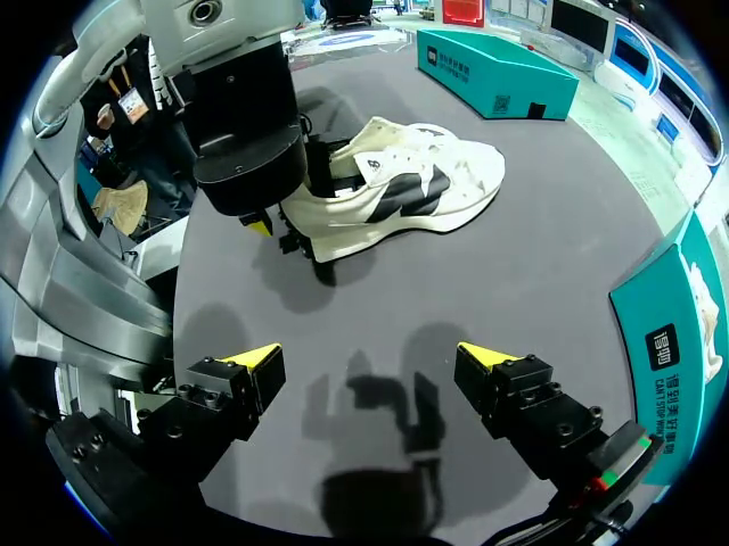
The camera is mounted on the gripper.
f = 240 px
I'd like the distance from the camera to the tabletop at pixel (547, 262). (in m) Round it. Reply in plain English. The camera is separated from the tabletop at pixel (547, 262) by 0.25 m.
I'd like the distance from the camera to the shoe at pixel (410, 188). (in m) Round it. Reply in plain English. The camera is separated from the shoe at pixel (410, 188) by 0.23 m.
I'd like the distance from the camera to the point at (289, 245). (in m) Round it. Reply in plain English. The camera is separated from the point at (289, 245) by 0.30 m.
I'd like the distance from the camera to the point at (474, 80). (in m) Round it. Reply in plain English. The camera is separated from the point at (474, 80) by 0.36 m.
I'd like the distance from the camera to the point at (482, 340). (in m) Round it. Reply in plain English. The camera is separated from the point at (482, 340) by 0.22 m.
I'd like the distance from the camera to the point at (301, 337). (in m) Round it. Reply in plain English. The camera is separated from the point at (301, 337) by 0.25 m.
